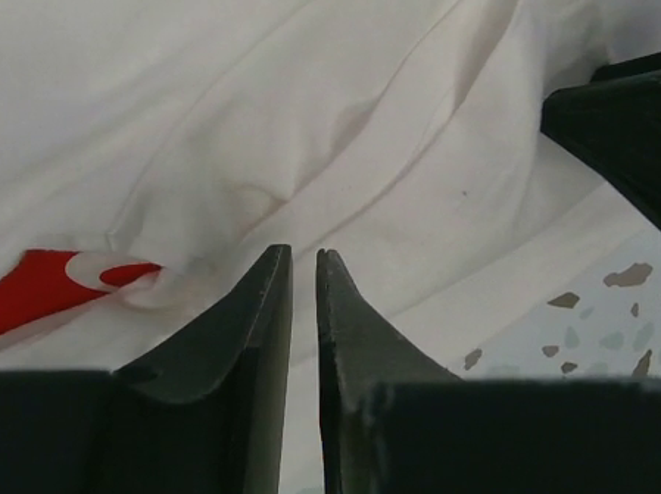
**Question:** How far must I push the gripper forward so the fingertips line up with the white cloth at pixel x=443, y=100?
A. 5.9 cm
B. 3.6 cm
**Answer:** A.

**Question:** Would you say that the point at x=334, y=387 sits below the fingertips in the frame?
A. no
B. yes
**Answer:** B.

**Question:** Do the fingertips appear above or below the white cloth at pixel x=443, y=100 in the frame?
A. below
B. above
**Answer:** A.

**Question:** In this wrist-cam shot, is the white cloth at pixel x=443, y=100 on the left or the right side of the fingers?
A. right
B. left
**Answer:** A.

